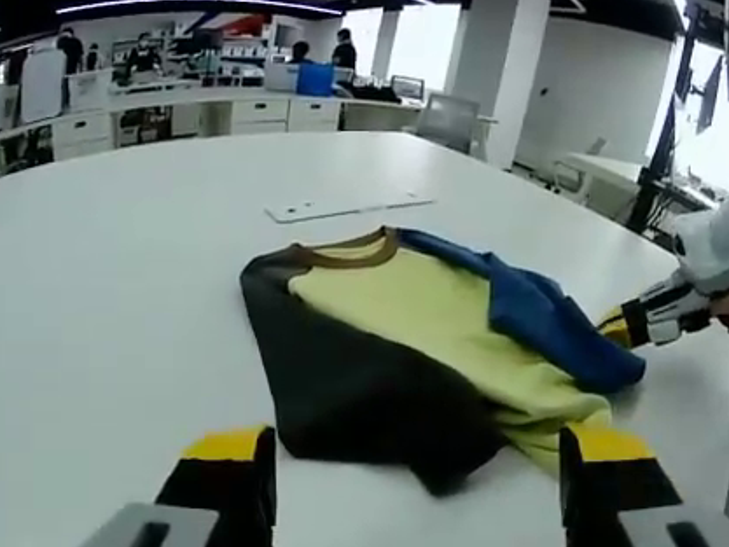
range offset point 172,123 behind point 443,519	362 cm
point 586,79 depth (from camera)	376 cm
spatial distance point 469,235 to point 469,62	441 cm
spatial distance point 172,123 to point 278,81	211 cm
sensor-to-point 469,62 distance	392 cm
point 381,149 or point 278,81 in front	point 381,149
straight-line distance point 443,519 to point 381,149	92 cm
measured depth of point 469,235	52 cm
